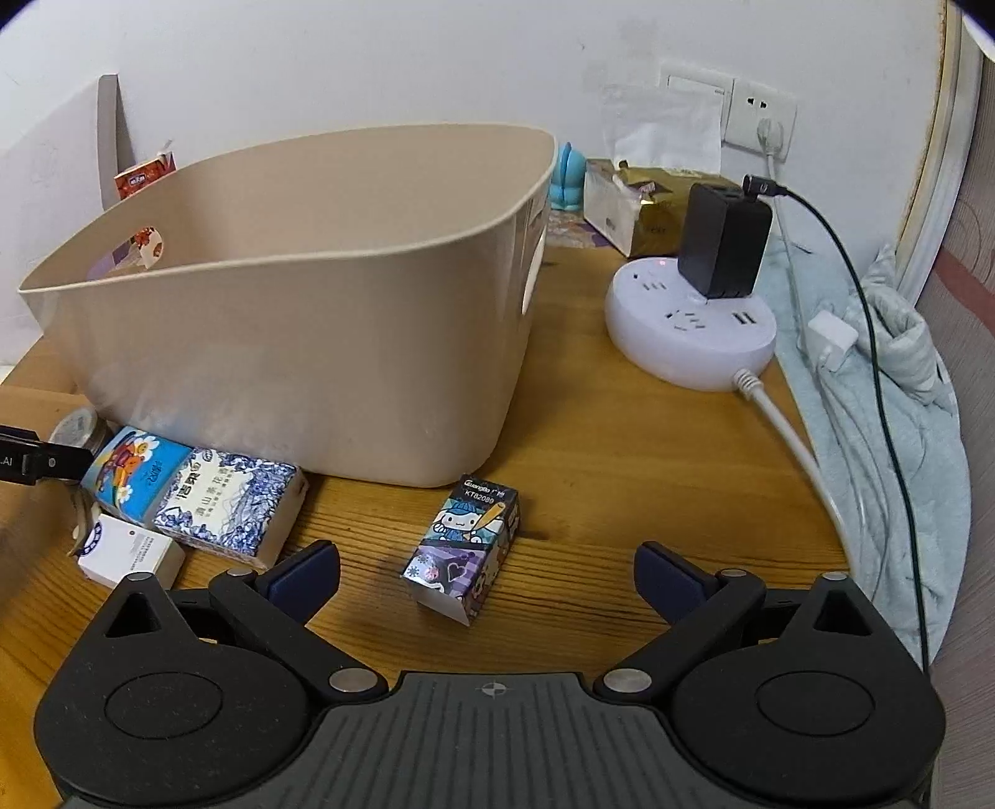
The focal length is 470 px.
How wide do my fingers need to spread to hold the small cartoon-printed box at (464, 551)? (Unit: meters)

0.030 m

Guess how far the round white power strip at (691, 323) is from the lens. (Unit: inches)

9.4 in

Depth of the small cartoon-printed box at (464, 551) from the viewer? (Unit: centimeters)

15.6 cm

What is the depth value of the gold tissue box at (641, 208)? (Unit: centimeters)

31.6 cm

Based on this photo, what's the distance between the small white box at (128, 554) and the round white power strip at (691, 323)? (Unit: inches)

12.2 in

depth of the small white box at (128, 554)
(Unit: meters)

0.156 m

